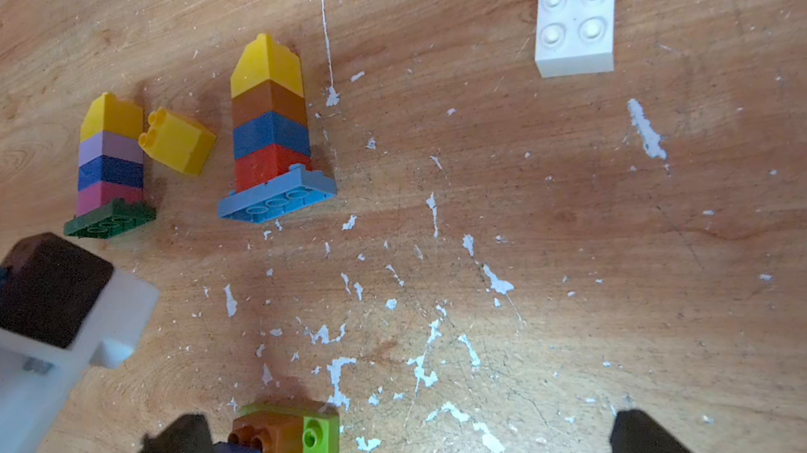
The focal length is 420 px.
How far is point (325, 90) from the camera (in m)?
0.27
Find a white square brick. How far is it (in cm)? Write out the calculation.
Pixel: (575, 9)
Edge pixels: (537, 27), (613, 27)
Size in pixels = 613 - 537 = 76 px
True size ≈ 3.2 cm
Distance = focal length * true size / size in pixels = 420 * 3.2 / 76 = 17.7 cm
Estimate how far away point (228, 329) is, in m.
0.28
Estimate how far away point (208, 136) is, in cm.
30.9
